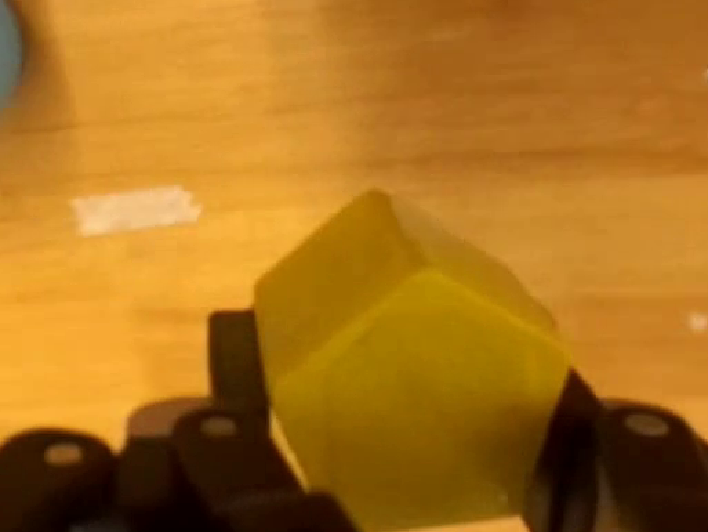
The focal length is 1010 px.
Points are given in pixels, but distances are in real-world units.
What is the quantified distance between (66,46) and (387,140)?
0.097 m

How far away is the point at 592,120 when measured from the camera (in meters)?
0.289

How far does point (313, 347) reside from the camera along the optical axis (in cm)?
13.6

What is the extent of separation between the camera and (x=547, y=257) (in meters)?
0.308

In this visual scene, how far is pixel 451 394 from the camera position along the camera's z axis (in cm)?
13.8

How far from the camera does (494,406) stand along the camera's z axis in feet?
0.458

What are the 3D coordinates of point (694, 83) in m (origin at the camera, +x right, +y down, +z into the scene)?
(0.087, -0.047, 0.283)

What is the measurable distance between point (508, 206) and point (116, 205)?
0.118 meters

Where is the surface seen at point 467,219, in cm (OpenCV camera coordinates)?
(3.2, -1.4, 30.5)

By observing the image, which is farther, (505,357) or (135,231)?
(135,231)

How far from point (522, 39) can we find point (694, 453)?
0.565 feet

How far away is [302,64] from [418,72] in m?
0.032

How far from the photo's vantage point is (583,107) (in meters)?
0.287

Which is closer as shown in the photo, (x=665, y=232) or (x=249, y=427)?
(x=249, y=427)

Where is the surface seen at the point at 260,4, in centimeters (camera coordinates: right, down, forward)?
(-2.6, -7.2, 27.9)

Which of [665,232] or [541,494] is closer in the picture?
[541,494]

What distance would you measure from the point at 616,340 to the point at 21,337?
19.2 cm

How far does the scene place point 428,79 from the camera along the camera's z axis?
0.940 feet

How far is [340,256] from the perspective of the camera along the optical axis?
15.3 cm

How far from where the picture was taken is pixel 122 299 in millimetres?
325

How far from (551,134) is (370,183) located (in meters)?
0.051
